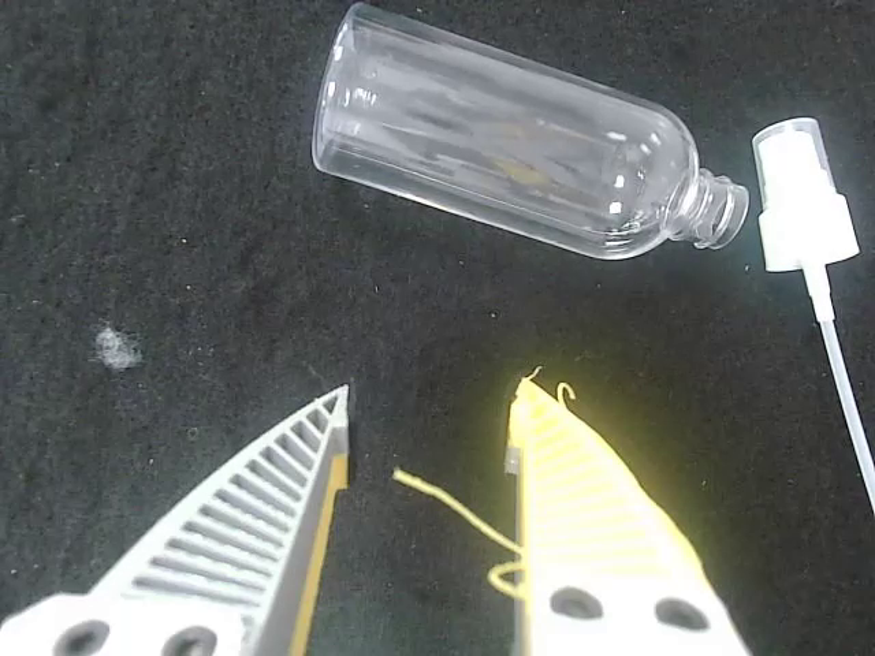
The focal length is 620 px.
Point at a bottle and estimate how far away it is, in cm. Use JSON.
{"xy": [439, 119], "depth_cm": 15.3}
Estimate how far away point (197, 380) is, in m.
0.170
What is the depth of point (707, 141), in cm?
19.6
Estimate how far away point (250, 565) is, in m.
0.082
